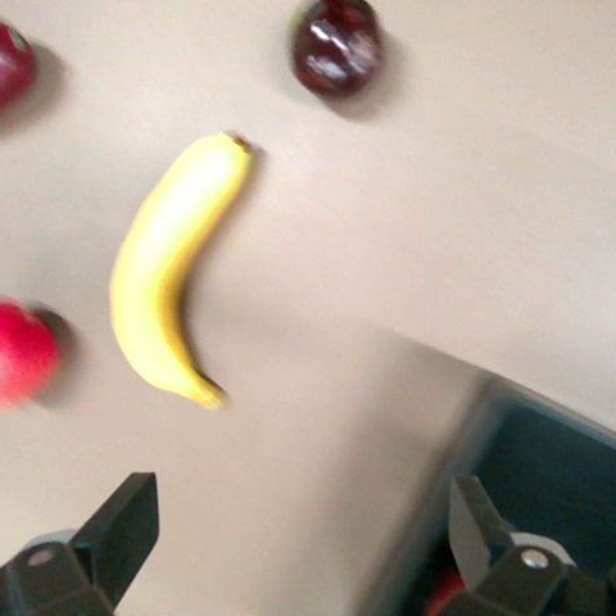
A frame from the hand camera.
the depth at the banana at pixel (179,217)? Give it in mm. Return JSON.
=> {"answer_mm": 328}
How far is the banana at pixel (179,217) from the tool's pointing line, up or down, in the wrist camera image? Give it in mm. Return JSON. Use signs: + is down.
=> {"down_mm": -111}
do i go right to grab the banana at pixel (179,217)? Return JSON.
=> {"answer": false}
